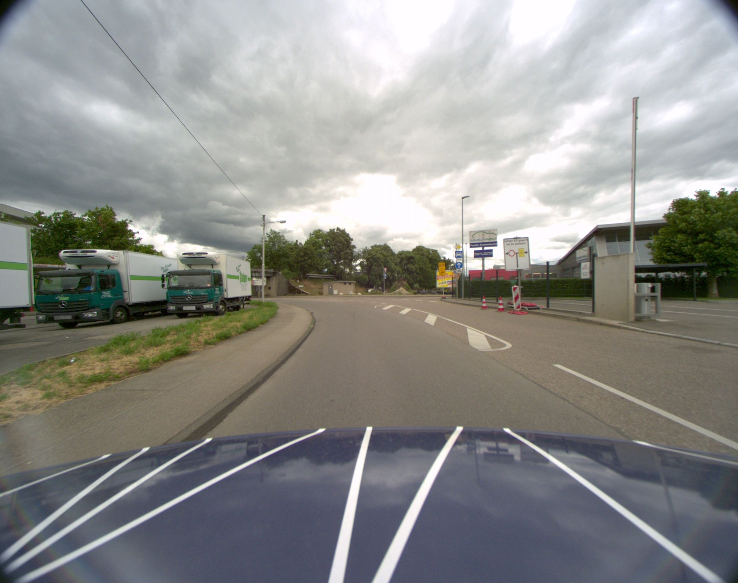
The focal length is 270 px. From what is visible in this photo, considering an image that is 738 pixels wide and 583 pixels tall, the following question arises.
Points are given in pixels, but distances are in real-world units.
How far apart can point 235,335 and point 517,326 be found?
386 inches

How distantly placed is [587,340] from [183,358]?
9.99m

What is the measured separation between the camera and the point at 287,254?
71069 millimetres

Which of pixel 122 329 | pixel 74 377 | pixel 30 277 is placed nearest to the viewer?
pixel 74 377

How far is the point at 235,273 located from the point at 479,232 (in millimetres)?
35932

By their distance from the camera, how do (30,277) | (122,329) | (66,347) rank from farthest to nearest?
1. (122,329)
2. (30,277)
3. (66,347)

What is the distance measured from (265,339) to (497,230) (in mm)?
40433

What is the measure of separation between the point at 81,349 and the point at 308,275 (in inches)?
2283

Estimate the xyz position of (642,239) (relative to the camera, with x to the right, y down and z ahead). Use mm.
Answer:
(37071, -7018, 36071)

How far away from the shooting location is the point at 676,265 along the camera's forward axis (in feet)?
61.7

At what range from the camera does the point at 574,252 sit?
47.2 metres

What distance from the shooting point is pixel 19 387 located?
4.09 m

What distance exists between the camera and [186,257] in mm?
14337

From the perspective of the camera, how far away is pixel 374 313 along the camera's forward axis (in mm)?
16384

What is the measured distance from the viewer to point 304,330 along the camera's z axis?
10367 mm

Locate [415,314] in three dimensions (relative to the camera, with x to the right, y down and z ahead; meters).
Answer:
(2.75, 1.35, 15.53)

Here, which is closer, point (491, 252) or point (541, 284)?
point (541, 284)

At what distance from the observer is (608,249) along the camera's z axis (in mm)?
37251

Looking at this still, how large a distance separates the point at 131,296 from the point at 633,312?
20224 millimetres

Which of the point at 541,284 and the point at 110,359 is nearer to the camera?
the point at 110,359

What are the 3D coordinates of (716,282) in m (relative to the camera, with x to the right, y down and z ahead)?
(28.74, -0.73, 21.95)

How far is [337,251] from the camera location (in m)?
78.4
